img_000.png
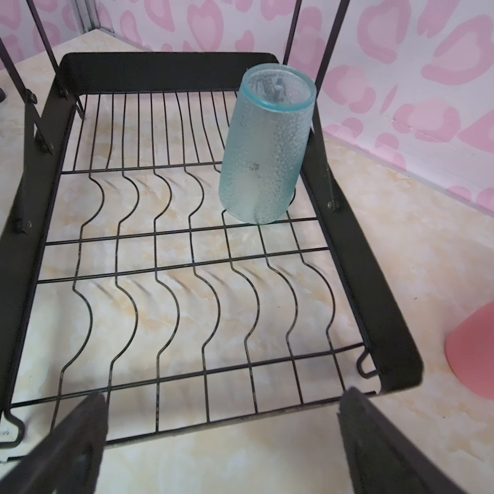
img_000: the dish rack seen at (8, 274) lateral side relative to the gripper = Left.
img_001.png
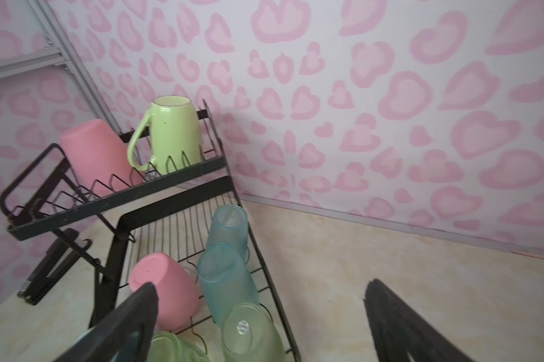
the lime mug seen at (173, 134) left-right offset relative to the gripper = 12.4 cm to the left.
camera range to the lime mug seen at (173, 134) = 31.8 cm.
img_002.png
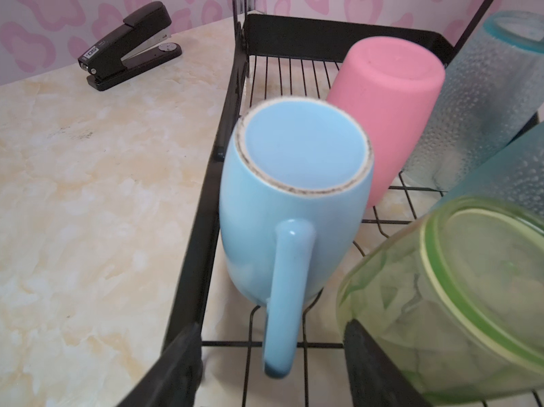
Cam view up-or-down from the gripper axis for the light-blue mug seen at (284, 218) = Up.
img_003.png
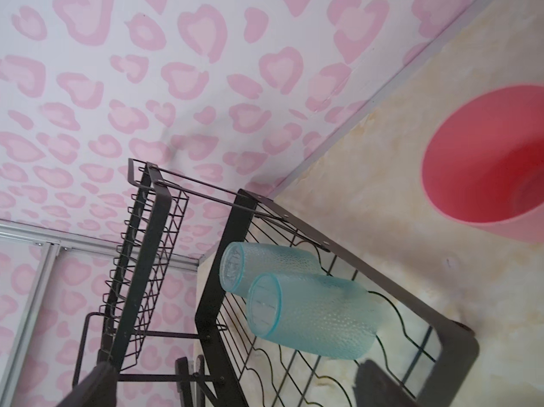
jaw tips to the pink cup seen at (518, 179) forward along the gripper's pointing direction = 14.8 cm.
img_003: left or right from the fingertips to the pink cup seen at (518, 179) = Right.
